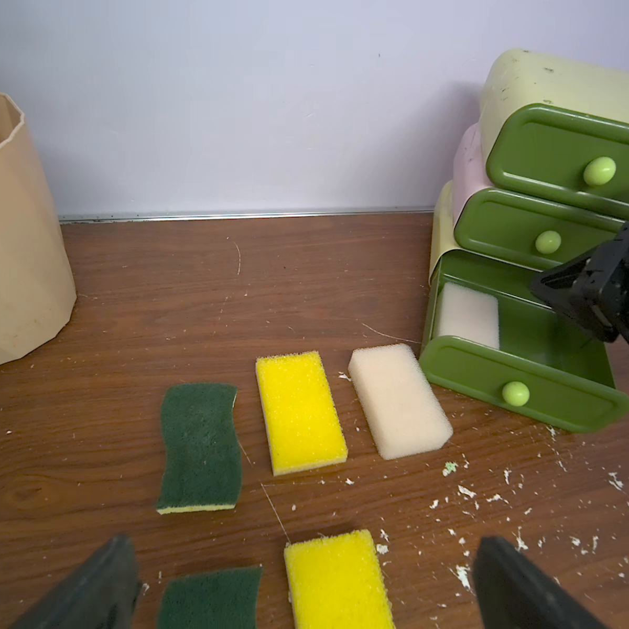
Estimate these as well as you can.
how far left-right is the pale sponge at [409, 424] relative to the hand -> right 10.4 centimetres
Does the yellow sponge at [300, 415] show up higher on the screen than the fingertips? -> yes
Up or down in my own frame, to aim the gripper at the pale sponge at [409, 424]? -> down
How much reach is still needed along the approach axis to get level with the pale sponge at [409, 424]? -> 21.0 centimetres
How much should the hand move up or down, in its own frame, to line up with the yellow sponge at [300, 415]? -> down 12.7 centimetres
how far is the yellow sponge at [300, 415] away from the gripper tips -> 24.6 centimetres
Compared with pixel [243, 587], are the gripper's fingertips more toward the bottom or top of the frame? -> top
